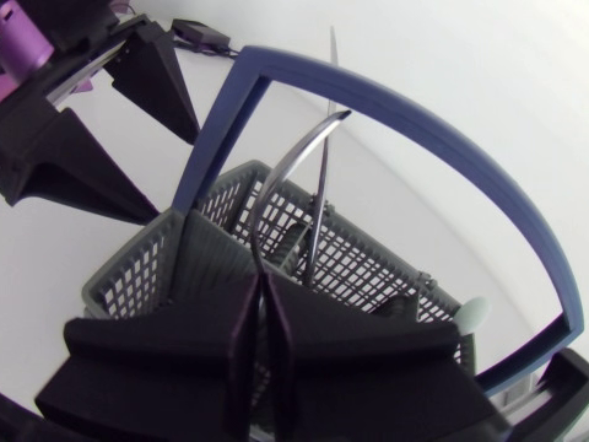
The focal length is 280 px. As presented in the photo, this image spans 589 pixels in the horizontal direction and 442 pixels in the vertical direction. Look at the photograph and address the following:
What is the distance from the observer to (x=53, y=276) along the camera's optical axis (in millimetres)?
168

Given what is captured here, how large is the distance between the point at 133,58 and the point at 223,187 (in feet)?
0.341

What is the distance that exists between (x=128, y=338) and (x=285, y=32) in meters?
0.889

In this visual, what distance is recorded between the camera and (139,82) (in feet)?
0.476

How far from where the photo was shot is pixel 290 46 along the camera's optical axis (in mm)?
713

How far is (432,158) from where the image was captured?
58.9 centimetres

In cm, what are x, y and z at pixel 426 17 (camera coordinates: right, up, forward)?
(32.3, 46.0, 46.7)

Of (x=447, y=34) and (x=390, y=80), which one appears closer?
(x=447, y=34)

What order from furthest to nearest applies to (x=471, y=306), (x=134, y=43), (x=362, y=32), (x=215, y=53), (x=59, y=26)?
(x=215, y=53) → (x=362, y=32) → (x=471, y=306) → (x=134, y=43) → (x=59, y=26)

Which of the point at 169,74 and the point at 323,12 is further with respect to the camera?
the point at 323,12

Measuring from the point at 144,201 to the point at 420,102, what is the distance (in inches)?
24.98

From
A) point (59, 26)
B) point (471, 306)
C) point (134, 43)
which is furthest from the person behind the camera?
point (471, 306)

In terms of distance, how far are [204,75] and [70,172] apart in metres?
0.620

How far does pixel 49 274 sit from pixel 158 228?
0.157 meters

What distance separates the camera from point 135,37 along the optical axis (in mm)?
121

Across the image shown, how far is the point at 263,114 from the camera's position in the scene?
21.55 inches

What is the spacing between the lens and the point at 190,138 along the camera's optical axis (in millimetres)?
177

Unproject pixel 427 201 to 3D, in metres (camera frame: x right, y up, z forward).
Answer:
(0.327, 0.043, 0.629)

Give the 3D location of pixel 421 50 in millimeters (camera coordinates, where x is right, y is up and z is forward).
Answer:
(306, 384, 511)

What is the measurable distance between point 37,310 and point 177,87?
0.673ft

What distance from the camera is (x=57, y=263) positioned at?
0.579 ft

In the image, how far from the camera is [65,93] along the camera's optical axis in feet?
0.299

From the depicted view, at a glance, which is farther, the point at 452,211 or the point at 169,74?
the point at 452,211
